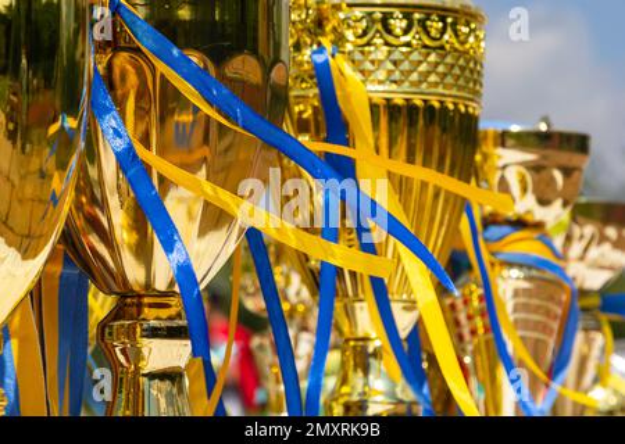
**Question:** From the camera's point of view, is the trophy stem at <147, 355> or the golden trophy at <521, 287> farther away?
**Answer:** The golden trophy

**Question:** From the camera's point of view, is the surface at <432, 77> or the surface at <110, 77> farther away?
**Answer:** The surface at <432, 77>

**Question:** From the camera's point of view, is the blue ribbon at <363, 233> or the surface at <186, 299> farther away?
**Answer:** The blue ribbon at <363, 233>

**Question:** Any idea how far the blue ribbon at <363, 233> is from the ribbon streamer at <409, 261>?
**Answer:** 0.12 m

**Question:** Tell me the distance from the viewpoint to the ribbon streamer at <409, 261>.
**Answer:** 1.67 m

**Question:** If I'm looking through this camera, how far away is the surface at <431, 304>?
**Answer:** 1.68 m

